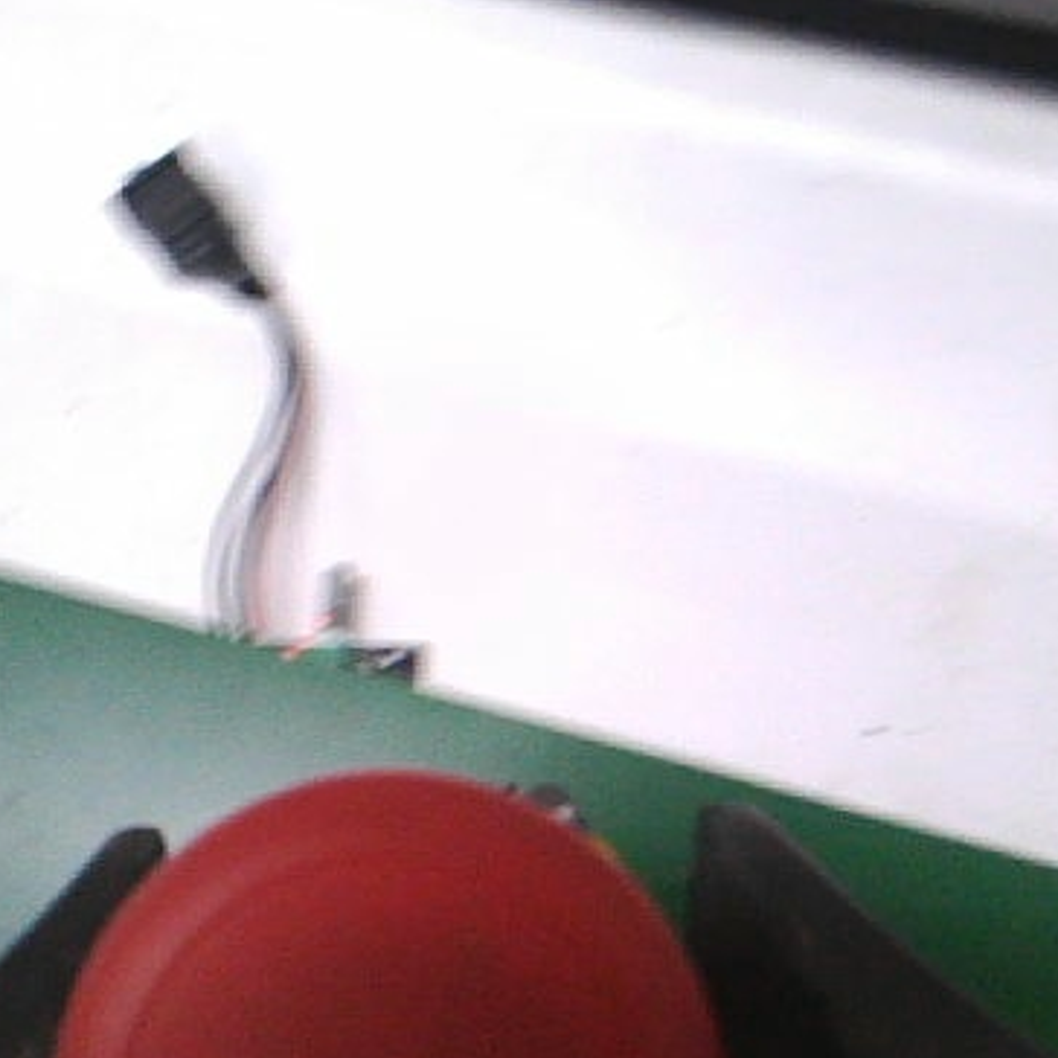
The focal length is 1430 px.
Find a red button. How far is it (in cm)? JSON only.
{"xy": [388, 1024], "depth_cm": 7.4}
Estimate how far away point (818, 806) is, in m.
0.228
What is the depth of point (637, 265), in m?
0.331
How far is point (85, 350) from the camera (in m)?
0.335
